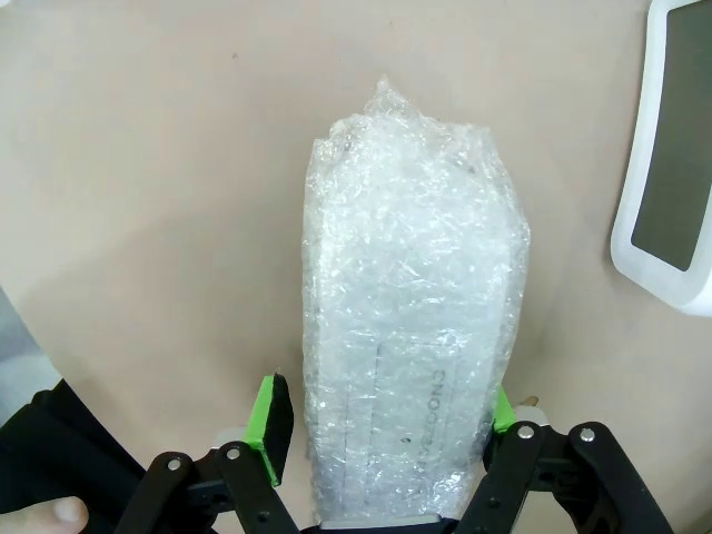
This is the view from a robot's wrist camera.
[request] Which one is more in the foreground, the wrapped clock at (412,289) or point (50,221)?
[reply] The wrapped clock at (412,289)
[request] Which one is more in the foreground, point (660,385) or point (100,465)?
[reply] Point (660,385)
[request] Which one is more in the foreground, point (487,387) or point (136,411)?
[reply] Point (487,387)
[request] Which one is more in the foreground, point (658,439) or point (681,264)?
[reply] Point (681,264)
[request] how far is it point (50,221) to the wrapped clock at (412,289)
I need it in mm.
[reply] 210 mm
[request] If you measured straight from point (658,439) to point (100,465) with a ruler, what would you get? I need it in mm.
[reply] 420 mm
